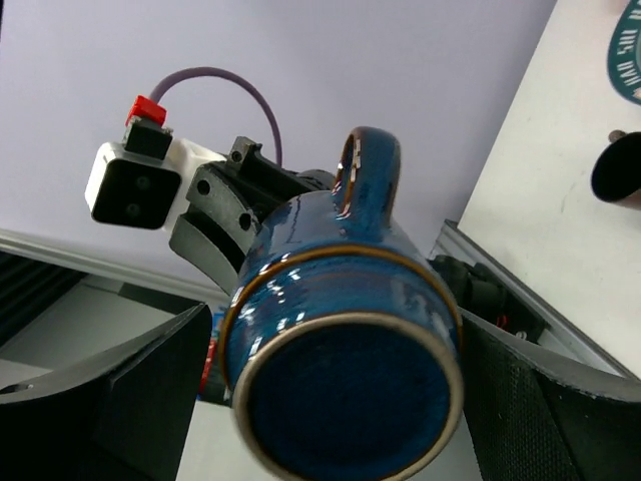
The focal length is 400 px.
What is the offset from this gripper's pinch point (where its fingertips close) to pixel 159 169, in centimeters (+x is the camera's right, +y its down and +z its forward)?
(-9.5, -6.2, 7.5)

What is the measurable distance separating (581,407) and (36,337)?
2.424 metres

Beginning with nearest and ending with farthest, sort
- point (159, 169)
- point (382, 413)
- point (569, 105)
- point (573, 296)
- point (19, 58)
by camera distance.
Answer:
1. point (382, 413)
2. point (159, 169)
3. point (573, 296)
4. point (569, 105)
5. point (19, 58)

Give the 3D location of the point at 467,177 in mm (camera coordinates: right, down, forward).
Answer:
(291, -144, 825)

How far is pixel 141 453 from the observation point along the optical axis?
9.3 cm

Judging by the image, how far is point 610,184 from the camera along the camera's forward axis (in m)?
0.377

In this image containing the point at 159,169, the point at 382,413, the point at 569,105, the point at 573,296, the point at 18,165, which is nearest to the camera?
the point at 382,413

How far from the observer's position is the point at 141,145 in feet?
0.723

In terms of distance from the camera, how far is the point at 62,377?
69mm

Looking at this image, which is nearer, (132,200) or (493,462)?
(493,462)

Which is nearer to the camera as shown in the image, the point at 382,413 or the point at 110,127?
the point at 382,413

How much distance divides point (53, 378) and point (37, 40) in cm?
84.5

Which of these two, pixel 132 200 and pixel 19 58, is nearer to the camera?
pixel 132 200

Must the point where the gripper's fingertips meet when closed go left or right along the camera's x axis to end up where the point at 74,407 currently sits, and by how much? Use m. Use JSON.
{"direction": "left", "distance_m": 0.044}

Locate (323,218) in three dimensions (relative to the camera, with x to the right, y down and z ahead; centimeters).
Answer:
(-0.2, -0.8, 11.0)

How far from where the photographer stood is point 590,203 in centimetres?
48.6

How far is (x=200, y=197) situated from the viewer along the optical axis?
20.3 cm

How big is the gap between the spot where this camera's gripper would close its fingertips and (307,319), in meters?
0.074

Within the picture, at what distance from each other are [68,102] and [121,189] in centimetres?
65.3

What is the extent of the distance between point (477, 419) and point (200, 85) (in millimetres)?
750

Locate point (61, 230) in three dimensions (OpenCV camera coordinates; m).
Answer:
(-0.548, -0.032, 0.800)

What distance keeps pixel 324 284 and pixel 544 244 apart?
0.555 metres

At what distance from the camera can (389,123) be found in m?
0.774

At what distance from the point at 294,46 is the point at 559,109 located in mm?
455

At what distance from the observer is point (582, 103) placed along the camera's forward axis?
0.546 metres

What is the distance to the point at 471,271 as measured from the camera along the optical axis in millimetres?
630

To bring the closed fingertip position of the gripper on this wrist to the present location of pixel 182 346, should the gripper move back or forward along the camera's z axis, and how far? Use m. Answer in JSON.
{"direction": "back", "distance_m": 0.032}
